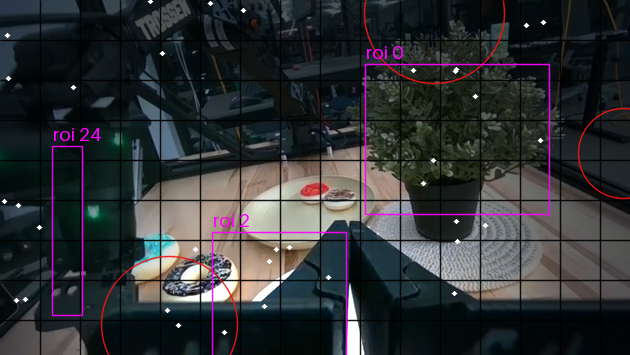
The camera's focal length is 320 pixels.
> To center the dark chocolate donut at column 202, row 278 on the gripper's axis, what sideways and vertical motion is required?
Left 13.9cm, down 16.9cm.
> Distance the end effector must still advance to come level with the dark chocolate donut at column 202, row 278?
Roughly 19.1cm.
